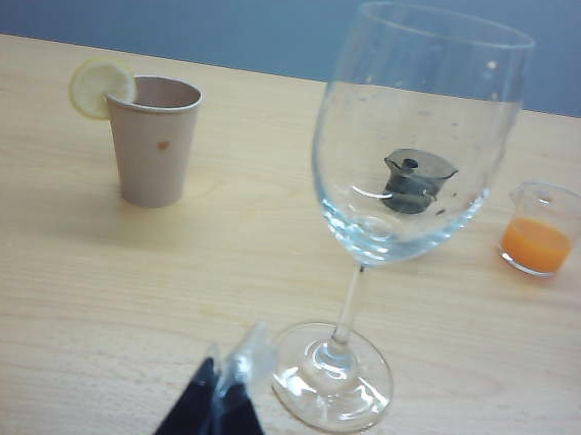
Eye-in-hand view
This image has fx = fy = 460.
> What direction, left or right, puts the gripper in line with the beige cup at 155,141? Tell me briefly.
The beige cup at 155,141? left.
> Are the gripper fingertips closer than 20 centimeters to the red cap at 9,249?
I can't see the red cap here.
